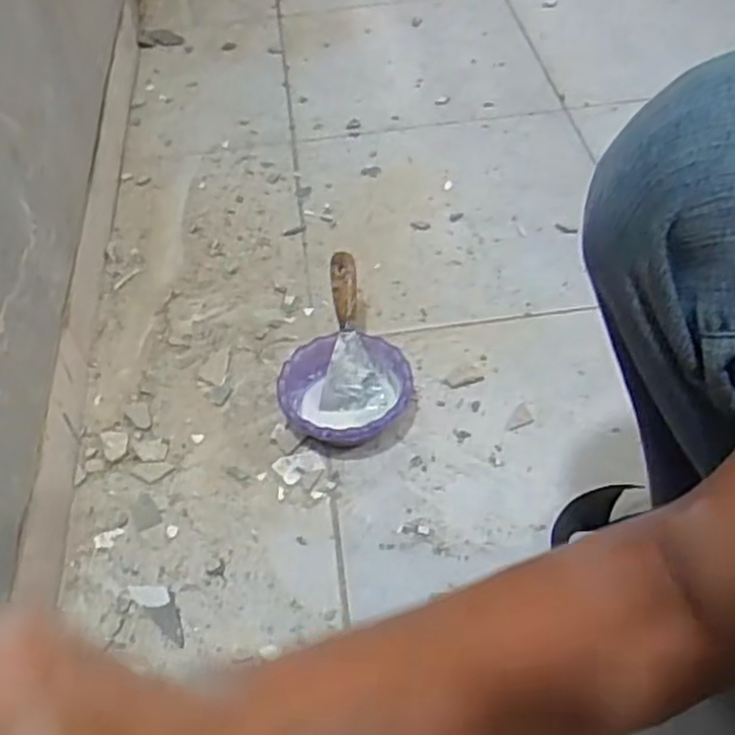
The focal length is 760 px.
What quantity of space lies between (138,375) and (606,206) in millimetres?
611

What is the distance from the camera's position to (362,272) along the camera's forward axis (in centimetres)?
92.7

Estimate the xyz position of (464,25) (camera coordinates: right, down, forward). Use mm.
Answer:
(163, -574, 1300)

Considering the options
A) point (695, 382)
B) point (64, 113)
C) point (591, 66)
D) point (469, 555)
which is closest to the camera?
point (695, 382)

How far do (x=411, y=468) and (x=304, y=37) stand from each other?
0.911 meters

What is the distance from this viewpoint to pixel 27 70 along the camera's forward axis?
2.539 feet

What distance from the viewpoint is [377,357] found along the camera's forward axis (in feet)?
2.549

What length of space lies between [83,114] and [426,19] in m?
0.655

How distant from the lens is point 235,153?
110.9cm

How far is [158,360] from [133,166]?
0.397 m

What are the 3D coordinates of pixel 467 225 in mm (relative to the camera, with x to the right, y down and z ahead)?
(126, -178, 966)

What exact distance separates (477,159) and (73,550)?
714mm

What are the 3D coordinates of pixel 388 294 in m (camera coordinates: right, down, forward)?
(0.025, -0.086, 0.903)

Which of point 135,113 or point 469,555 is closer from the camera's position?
point 469,555

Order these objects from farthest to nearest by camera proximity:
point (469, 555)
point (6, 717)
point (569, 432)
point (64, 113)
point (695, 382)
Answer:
point (64, 113), point (569, 432), point (469, 555), point (695, 382), point (6, 717)

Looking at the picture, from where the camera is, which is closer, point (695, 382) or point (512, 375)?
point (695, 382)

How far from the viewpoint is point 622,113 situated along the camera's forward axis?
1.123 meters

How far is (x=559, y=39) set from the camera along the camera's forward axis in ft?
4.158

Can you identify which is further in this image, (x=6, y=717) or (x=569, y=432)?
(x=569, y=432)

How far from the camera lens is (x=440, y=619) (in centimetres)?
32.8

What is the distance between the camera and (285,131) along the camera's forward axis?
112.6cm

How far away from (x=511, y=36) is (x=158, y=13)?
24.93 inches

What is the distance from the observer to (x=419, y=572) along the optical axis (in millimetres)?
666
